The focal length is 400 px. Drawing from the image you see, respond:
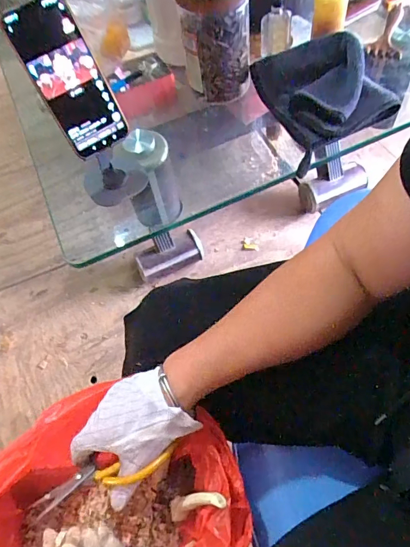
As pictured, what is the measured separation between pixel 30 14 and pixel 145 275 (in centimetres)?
61.1

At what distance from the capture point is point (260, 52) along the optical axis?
67.3 cm

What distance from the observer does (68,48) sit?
0.451 meters

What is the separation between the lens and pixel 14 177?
1.234 metres

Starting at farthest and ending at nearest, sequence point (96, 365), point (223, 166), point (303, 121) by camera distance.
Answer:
point (223, 166) > point (96, 365) > point (303, 121)

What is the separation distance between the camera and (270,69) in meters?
0.582

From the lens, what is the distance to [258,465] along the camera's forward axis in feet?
1.599

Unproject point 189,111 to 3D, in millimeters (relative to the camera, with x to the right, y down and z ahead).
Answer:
(-33, -354, 890)

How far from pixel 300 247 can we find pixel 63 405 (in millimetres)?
732

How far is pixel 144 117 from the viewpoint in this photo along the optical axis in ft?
2.954

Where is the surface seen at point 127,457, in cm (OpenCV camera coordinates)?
(-7.7, 18.3, 39.0)

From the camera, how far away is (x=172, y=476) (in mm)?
479

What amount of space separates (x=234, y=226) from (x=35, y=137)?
1.882 feet

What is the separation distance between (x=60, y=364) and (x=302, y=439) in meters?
0.641

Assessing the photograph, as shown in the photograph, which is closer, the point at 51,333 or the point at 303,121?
the point at 303,121

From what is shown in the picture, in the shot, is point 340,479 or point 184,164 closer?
point 340,479

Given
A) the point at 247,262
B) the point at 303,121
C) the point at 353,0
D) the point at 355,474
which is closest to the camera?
the point at 355,474

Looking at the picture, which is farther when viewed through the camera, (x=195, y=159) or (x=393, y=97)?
(x=195, y=159)

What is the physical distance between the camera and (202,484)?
424mm

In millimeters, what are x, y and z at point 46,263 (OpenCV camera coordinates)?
(-423, -25, 1071)

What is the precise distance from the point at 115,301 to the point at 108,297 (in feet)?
0.089

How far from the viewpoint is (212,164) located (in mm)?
1195

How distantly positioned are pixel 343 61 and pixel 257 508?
1.963 feet
